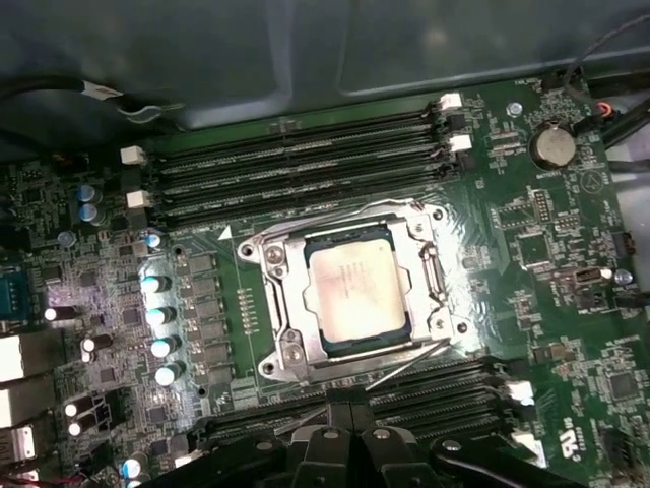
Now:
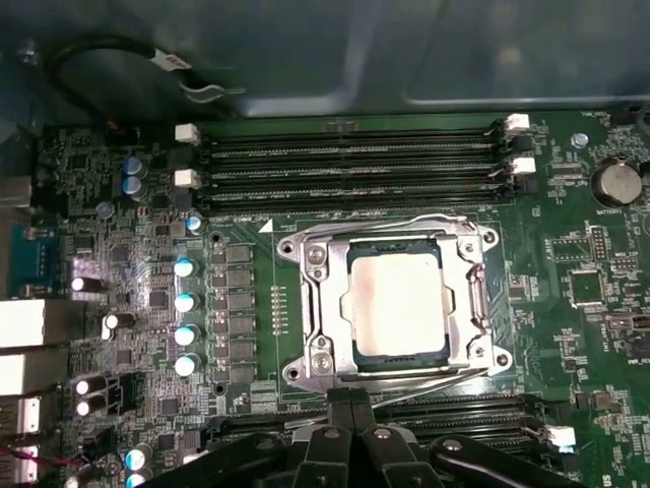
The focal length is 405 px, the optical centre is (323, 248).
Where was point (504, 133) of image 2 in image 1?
[439, 113]
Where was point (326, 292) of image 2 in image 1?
[289, 288]
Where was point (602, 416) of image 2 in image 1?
[559, 365]
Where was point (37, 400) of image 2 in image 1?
[28, 428]
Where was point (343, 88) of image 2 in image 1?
[277, 91]
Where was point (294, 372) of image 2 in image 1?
[269, 367]
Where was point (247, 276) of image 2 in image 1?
[212, 283]
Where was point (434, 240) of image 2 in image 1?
[385, 225]
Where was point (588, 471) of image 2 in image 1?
[550, 417]
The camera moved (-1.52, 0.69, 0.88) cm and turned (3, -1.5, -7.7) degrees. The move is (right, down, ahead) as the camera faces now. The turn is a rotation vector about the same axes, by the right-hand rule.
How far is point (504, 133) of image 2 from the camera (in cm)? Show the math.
Match in image 1: (439, 113)
Lens distortion: small
Without the rotation = (439, 113) rotated by (-3, 1.5, 7.7) degrees = (464, 152)
Disparity in x = 464 - 504 = -40 px
Pixels from centre = 464 - 323 = 141 px
Depth = (focal length * move right - pixels from centre * move ahead) / disparity = (405 * (-1.52) - 141 * 0.88) / (-40) = (-615.6 - 124.08) / (-40) = -739.68 / (-40) = 18.5 cm
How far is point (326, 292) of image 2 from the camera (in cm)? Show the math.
Match in image 1: (289, 288)
Lens distortion: small
Without the rotation = (289, 288) rotated by (-3, 1.5, 7.7) degrees = (293, 305)
Disparity in x = 293 - 326 = -33 px
Pixels from centre = 293 - 323 = -30 px
Depth = (focal length * move right - pixels from centre * move ahead) / disparity = (405 * (-1.52) - (-30) * 0.88) / (-33) = (-615.6 - (-26.4)) / (-33) = -589.2 / (-33) = 17.9 cm
